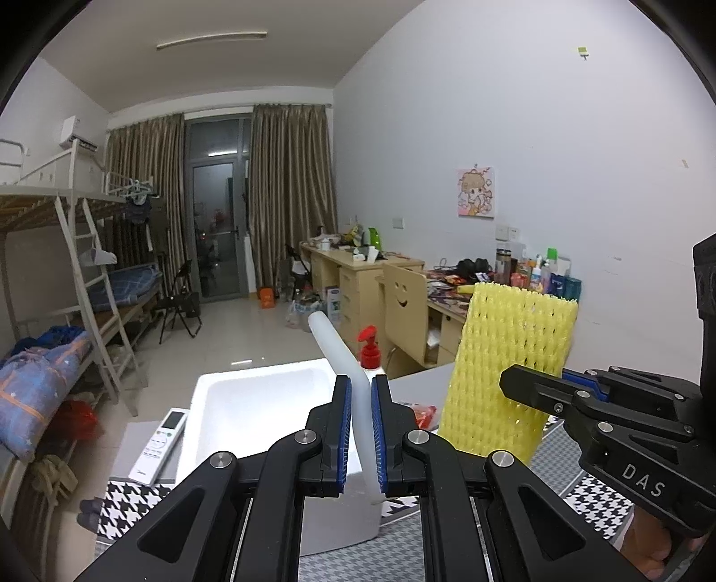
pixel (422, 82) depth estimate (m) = 1.52
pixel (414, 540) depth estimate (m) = 0.23
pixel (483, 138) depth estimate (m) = 1.23
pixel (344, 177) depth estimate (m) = 3.18
